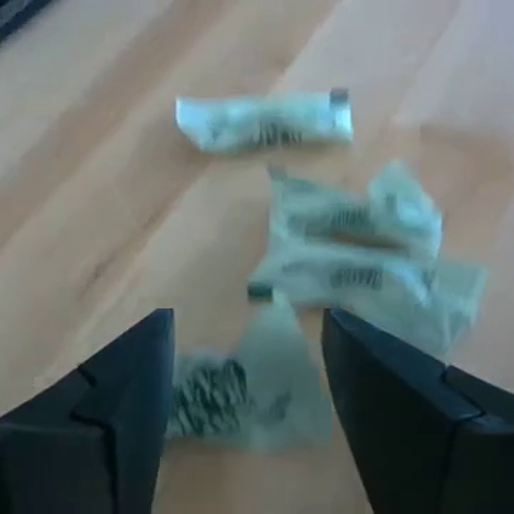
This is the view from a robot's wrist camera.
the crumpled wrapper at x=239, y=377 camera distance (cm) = 10
